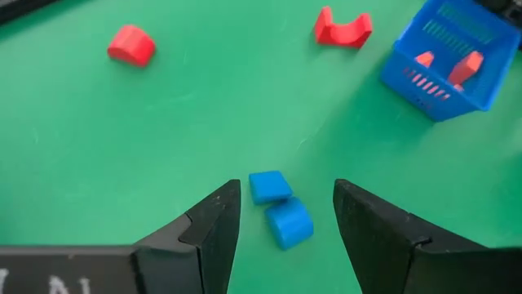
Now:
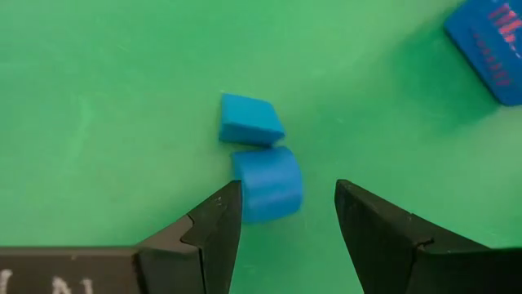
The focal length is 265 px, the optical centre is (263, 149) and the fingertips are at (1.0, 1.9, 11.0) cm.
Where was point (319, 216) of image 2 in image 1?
[326, 237]
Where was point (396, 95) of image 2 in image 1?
[358, 138]
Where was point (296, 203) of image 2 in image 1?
[309, 234]
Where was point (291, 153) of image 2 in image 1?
[300, 200]
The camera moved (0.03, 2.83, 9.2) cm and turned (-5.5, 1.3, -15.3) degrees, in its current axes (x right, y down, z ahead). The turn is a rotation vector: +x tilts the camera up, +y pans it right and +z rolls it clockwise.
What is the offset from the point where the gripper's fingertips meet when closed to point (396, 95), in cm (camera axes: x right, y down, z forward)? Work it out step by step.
In image 1: (358, 138)
Lens distortion: small
Corrected for the turn = (358, 138) rotated by (5.5, -1.3, 15.3) degrees = (355, 138)
Shift in y = 138 − 95 = 43 px
Pixels from centre = 138 − 149 = -11 px
Depth = (focal length × move down − pixels from centre × move ahead) ÷ shift = (265 × 2.83 − (-11) × 9.2) ÷ 43 = (749.95 − (-101.2)) ÷ 43 = 851.15 ÷ 43 = 19.8 cm
Right of the camera ≈ 10.1 cm
Down from the camera ≈ -4.0 cm
From the fingertips = (right, down, depth) − fingertips = (10.1, -4.0, 19.8) − (1.0, 1.9, 11.0) = (9.1, -5.9, 8.8) cm
Would closing now pinch that exact spot? no
